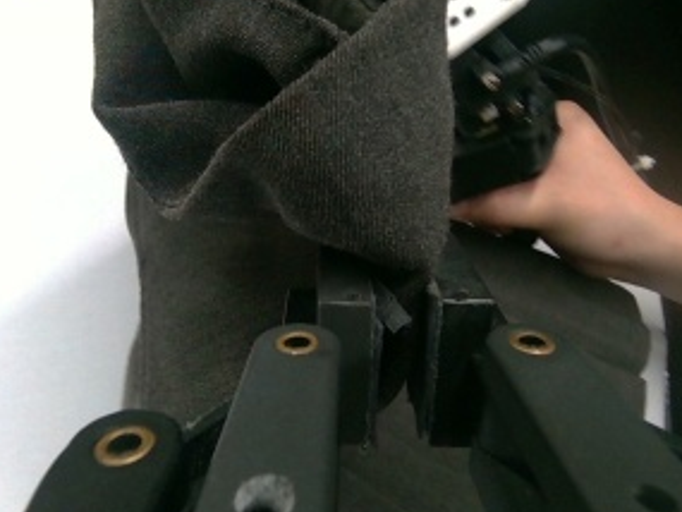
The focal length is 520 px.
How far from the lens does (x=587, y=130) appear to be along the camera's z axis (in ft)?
0.877

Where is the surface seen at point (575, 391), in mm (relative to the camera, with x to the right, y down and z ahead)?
(28, 16, 64)

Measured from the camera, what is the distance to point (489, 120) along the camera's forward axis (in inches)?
9.62

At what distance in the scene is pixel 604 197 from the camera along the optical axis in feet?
0.881

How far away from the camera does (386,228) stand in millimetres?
85

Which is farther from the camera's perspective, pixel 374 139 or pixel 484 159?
pixel 484 159

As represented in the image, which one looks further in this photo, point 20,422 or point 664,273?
point 664,273

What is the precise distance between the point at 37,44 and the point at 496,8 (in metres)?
0.264

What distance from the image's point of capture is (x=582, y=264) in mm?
290

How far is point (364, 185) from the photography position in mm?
81

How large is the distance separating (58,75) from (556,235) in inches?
11.63

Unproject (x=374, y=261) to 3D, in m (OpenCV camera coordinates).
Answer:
(0.006, 0.001, 0.092)

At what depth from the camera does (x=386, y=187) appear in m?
0.082

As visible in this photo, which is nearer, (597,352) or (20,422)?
(20,422)

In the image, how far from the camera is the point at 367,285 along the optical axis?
0.283 ft

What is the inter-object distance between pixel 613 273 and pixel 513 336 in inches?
9.75

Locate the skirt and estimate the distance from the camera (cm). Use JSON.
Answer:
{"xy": [300, 123], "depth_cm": 7.5}

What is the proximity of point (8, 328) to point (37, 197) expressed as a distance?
71 millimetres
